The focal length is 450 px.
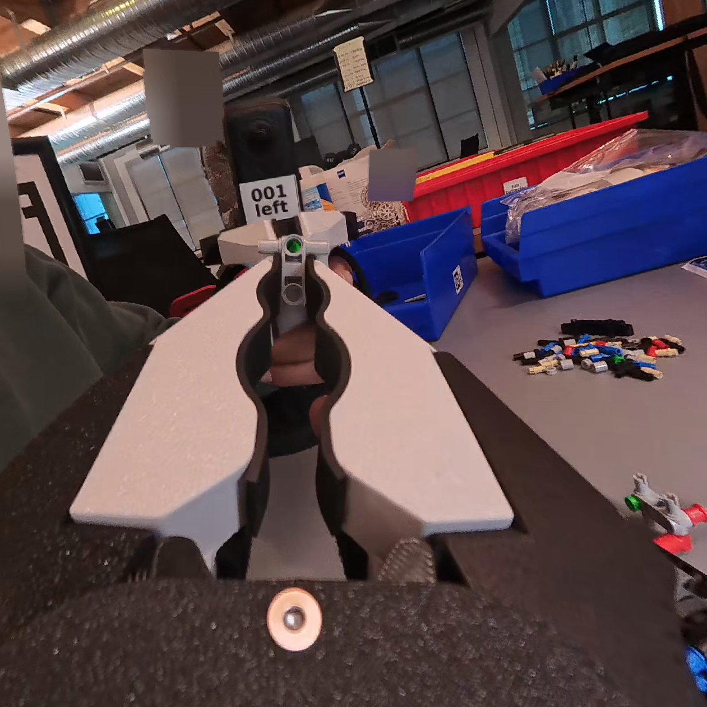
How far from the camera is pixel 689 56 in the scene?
272.1 cm

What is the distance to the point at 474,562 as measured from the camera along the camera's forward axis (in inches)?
2.55

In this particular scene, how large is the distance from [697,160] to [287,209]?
1.377ft

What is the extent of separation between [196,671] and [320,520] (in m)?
0.264

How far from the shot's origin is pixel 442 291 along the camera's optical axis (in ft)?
1.762

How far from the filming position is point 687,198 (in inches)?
19.12

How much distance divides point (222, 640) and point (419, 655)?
2.1 cm

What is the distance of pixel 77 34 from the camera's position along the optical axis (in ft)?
9.880

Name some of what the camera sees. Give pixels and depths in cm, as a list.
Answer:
- blue bins (656, 215): 49.4 cm
- green pin (291, 245): 13.9 cm
- white printed label (269, 202): 29.7 cm

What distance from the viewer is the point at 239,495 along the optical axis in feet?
0.231

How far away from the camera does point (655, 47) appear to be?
8.691 feet

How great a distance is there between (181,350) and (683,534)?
22.4 cm

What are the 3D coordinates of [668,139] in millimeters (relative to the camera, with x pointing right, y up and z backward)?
(378, 270, -587)

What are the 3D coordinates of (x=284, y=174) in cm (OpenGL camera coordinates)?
(-5.0, 12.3, -28.9)

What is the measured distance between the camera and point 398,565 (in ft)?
0.204
